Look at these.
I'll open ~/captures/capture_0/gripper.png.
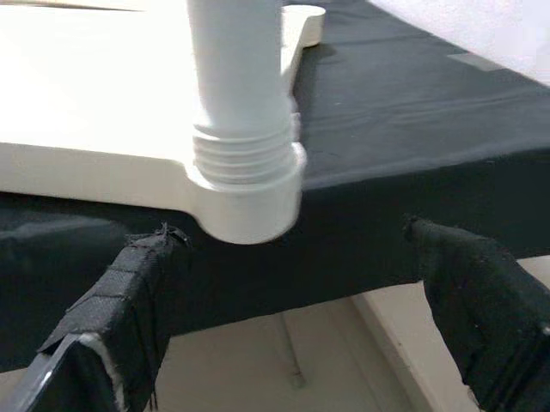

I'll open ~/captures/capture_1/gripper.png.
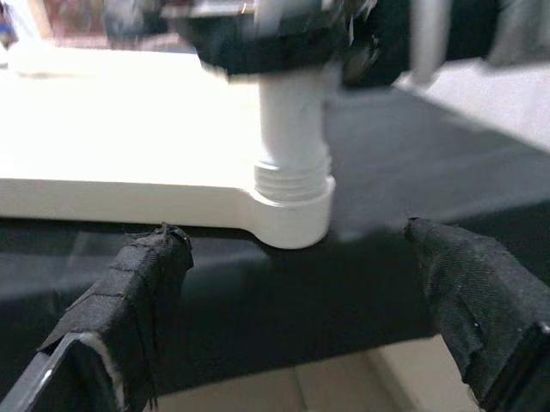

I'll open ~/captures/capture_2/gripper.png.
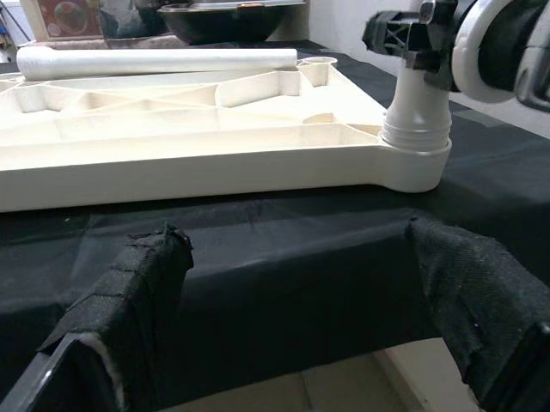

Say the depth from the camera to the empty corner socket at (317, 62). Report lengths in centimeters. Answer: ~48.6 cm
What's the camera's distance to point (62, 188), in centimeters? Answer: ~24.5 cm
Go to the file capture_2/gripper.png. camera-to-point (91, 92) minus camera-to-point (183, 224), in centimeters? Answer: ~16.5 cm
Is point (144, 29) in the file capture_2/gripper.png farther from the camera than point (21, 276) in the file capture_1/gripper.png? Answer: Yes
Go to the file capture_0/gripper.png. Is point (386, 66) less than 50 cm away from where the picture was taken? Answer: Yes
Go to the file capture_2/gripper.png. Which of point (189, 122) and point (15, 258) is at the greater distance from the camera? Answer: Point (189, 122)
